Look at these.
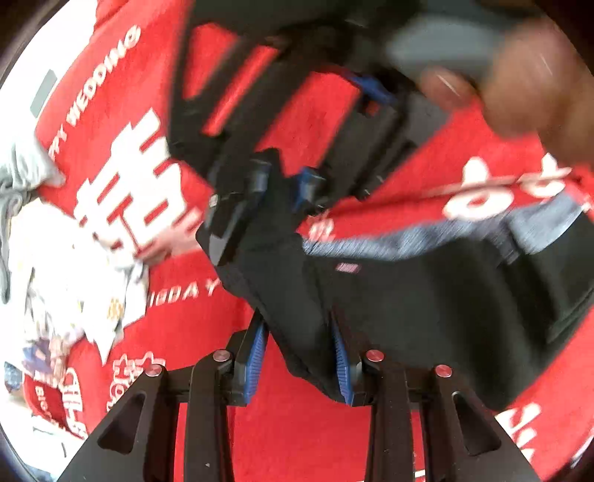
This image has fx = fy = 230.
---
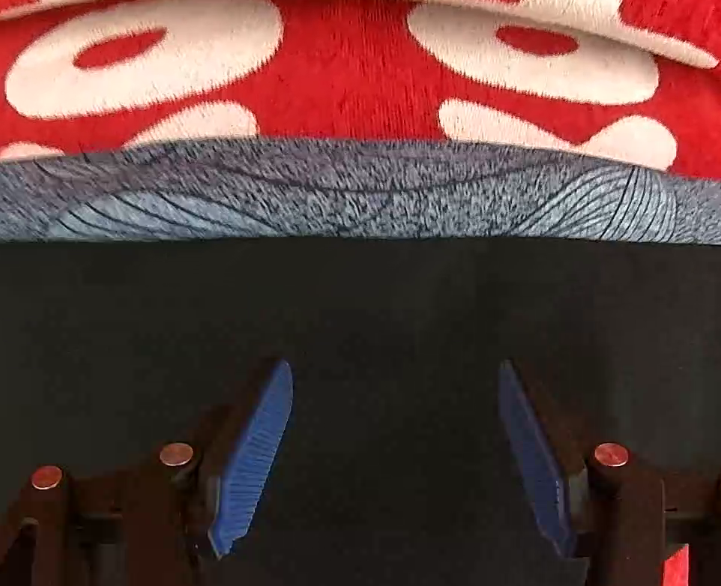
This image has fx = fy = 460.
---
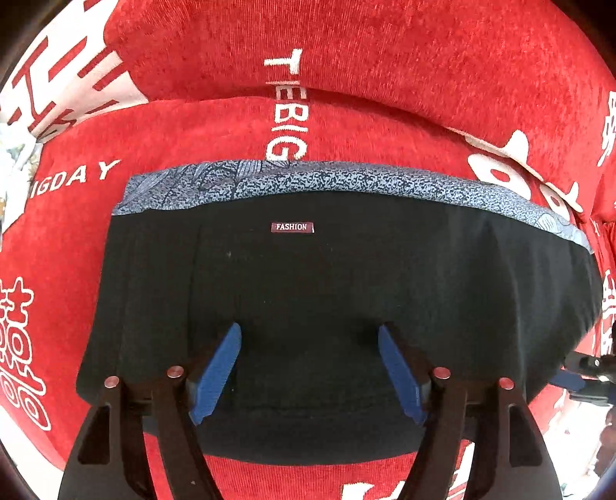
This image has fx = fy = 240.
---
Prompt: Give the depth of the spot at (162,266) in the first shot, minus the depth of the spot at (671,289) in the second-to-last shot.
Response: 24.4 cm

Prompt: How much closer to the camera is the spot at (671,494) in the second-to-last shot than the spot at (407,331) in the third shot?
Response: 7.3 cm

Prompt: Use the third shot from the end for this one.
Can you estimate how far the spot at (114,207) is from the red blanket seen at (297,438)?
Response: 47.6 cm

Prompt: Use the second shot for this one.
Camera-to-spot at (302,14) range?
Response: 18.5 cm

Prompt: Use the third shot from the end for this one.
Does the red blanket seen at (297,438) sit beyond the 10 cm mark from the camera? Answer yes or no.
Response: Yes

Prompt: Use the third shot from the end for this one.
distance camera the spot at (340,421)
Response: 17.4 cm

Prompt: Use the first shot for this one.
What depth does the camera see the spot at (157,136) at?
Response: 27.1 cm

